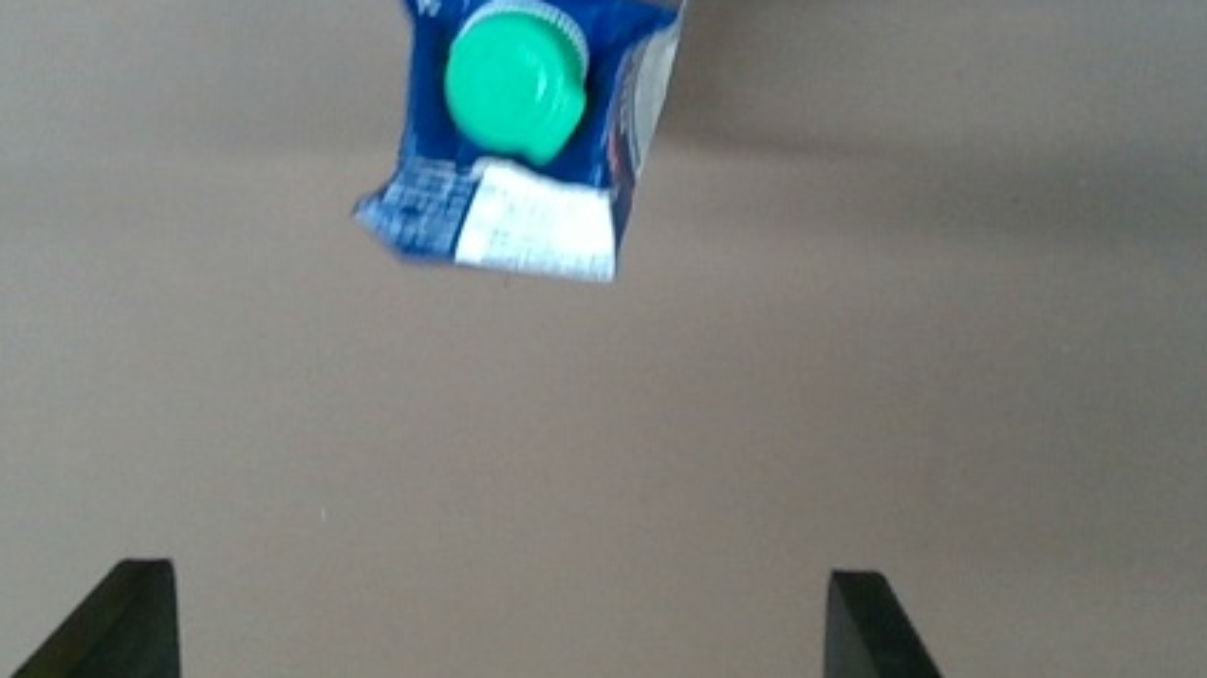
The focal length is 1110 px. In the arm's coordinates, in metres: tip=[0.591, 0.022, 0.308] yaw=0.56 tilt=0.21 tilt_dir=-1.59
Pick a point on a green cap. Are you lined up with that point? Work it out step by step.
Green cap: at (516, 72)
Where the gripper would land: (634, 166)
Error right in the picture: about -0.013 m
Error up in the picture: about 0.068 m
Picture right, in the arm's axes = (cos(yaw), sin(yaw)) = (cos(0.56), sin(0.56)) = (0.847, 0.531)
Picture up, in the arm's axes = (-sin(yaw), cos(yaw)) = (-0.531, 0.847)
Move = error right * picture right + error up * picture up = -0.013 * (0.847, 0.531) + 0.068 * (-0.531, 0.847) = (-0.047, 0.051) m
Goal = tip + move = (0.591, 0.022) + (-0.047, 0.051) = (0.544, 0.073) m
Distance to move = sqrt((-0.047)^2 + 0.051^2) = 0.069 m
Lined up (within 0.02 m)? 0.069 >= 0.02, so no
